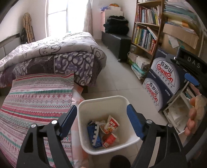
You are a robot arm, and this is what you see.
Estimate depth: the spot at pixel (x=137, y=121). 7.8cm
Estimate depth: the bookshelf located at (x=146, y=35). 69.1cm
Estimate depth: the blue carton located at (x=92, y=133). 39.5cm
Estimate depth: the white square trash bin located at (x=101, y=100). 35.5cm
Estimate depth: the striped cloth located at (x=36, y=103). 28.8cm
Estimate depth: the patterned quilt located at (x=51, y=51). 47.5cm
